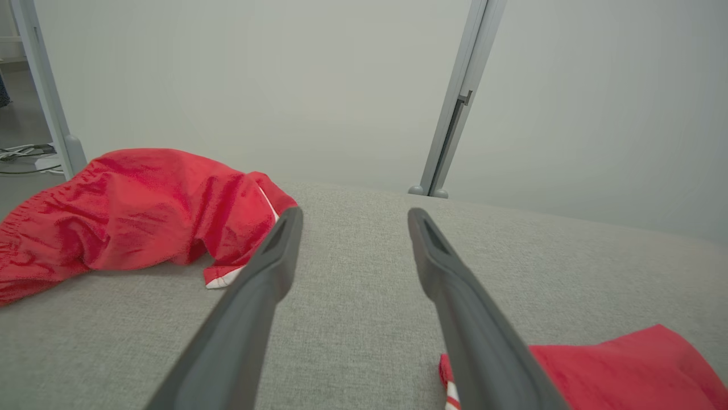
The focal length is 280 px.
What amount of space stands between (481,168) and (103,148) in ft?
3.447

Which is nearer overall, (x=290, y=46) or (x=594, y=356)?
(x=594, y=356)

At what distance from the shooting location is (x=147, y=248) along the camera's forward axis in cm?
22.7

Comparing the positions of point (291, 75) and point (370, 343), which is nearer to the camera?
point (370, 343)

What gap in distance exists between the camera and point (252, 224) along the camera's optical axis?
0.223 meters

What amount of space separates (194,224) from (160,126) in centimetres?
67.2

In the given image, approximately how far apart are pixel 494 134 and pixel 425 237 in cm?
70.7

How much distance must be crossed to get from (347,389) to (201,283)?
149mm

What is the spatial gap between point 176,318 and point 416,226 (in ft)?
0.695

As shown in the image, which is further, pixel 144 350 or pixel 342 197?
pixel 342 197

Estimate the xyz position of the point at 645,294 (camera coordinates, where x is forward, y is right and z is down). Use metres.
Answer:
(0.298, 0.317, 0.108)

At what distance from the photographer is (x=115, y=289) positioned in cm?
22.4

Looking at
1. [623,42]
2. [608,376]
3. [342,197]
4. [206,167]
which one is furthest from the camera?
[623,42]

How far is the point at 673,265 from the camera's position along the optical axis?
0.365 metres

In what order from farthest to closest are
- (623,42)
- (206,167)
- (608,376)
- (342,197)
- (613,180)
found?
(613,180), (623,42), (342,197), (206,167), (608,376)

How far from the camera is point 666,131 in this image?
67.4cm

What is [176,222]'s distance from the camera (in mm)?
223

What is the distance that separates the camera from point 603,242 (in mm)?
395

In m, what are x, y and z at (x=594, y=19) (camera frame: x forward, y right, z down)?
(0.563, 0.490, -0.379)

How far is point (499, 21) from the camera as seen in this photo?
1.891ft

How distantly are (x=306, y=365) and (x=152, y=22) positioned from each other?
2.555 feet

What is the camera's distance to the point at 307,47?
615mm

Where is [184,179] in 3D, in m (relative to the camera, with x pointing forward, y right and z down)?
(0.233, -0.150, -0.015)
